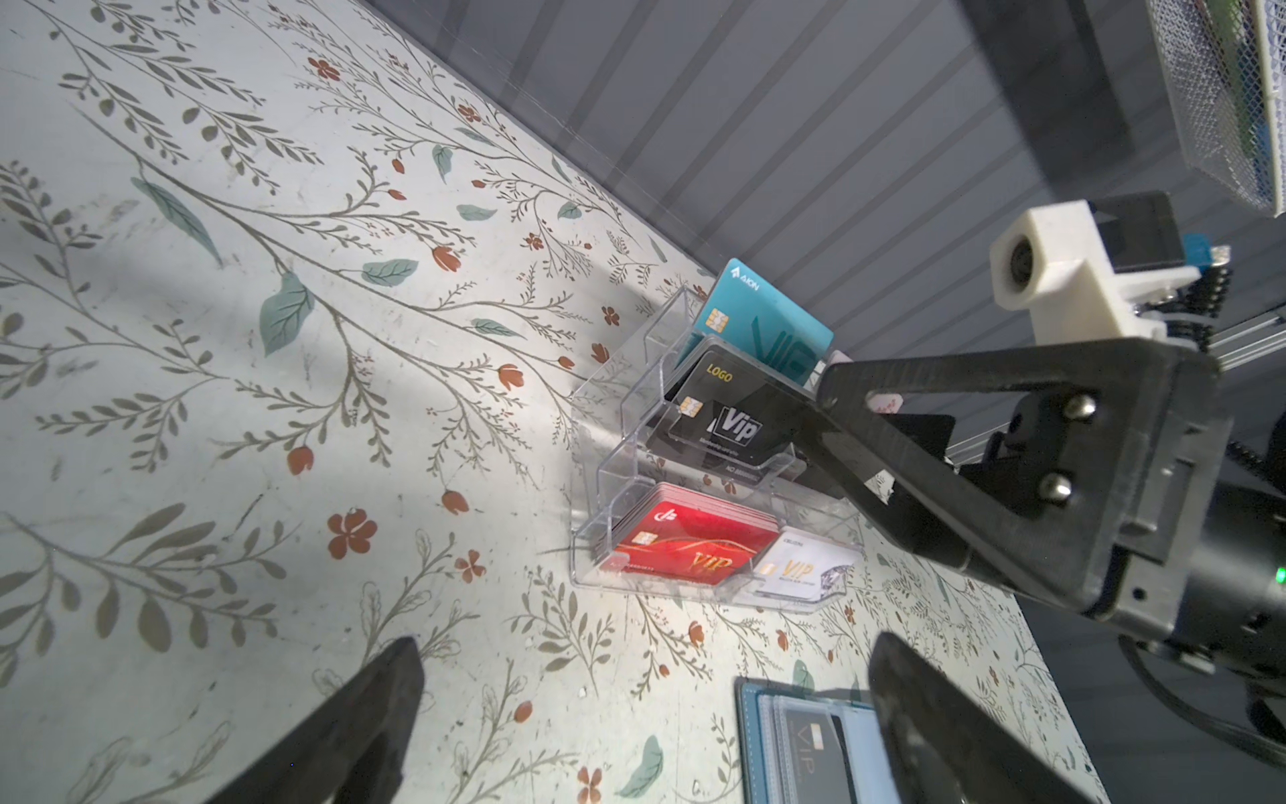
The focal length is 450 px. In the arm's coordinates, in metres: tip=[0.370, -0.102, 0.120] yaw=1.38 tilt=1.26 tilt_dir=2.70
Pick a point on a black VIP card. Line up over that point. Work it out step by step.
Black VIP card: pixel (734, 425)
Going straight down, the gripper lands at: (448, 728)
Error right in the picture ≈ 0.088 m
Error up in the picture ≈ 0.120 m
Picture right, in the arm's axes = (cos(yaw), sin(yaw)) = (cos(1.38), sin(1.38)) = (0.190, 0.982)
Picture up, in the arm's axes = (-sin(yaw), cos(yaw)) = (-0.982, 0.190)
Move = error right * picture right + error up * picture up = 0.088 * (0.190, 0.982) + 0.120 * (-0.982, 0.190) = (-0.101, 0.109) m
Goal = tip + move = (0.370, -0.102) + (-0.101, 0.109) = (0.269, 0.007) m
Distance to move = sqrt((-0.101)^2 + 0.109^2) = 0.149 m
Lined up to begin with (within 0.02 m)? 0.149 >= 0.02, so no
